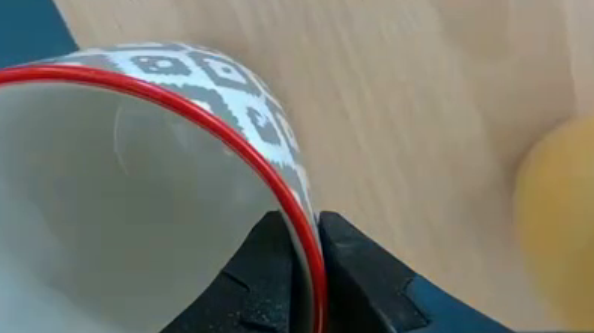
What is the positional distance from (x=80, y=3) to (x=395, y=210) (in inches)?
5.68

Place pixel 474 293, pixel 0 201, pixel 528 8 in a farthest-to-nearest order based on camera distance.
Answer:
pixel 474 293 > pixel 528 8 > pixel 0 201

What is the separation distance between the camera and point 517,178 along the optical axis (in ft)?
0.619

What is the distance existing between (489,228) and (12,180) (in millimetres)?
165

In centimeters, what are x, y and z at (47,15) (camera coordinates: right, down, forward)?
(-11.7, -7.0, 22.1)

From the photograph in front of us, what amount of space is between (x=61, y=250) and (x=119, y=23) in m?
0.093

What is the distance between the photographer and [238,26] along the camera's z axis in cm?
18.0

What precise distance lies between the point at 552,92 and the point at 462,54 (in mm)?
35

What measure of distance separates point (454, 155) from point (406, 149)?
0.060ft

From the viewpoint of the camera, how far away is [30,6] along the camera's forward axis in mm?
220

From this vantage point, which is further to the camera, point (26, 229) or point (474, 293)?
point (474, 293)

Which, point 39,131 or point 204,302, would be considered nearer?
point 204,302

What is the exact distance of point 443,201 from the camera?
193 mm

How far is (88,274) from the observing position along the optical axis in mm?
132

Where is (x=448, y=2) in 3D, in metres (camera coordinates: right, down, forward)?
(0.053, -0.058, 0.174)

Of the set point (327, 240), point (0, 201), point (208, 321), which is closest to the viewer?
point (208, 321)

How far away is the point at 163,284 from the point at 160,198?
0.99 inches

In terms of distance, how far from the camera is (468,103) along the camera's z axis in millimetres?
183

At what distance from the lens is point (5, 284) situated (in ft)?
0.379

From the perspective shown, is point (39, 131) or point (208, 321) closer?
point (208, 321)

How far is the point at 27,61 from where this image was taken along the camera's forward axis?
226mm

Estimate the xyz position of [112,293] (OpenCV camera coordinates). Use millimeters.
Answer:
(-51, 35, 133)

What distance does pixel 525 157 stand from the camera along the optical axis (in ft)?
0.615
